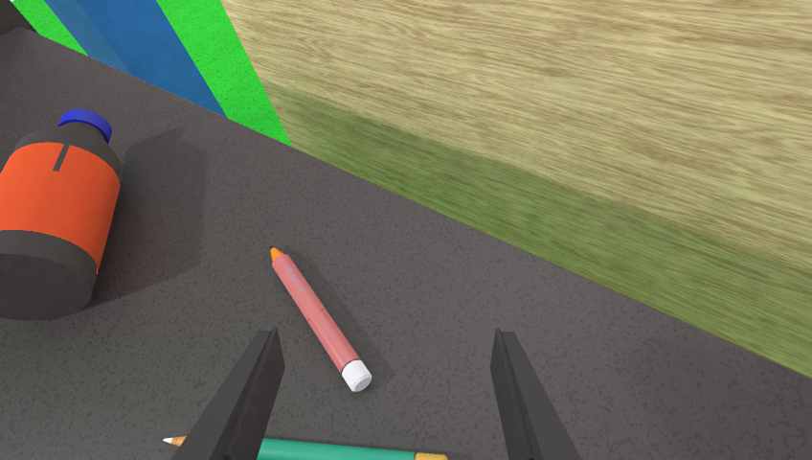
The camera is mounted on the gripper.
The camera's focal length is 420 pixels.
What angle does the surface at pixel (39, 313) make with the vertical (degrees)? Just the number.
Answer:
0
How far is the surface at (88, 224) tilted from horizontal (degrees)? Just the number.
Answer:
86
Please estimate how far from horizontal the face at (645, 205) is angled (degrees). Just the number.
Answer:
90
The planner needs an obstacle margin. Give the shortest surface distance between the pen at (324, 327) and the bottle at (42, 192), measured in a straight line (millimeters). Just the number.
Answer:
94
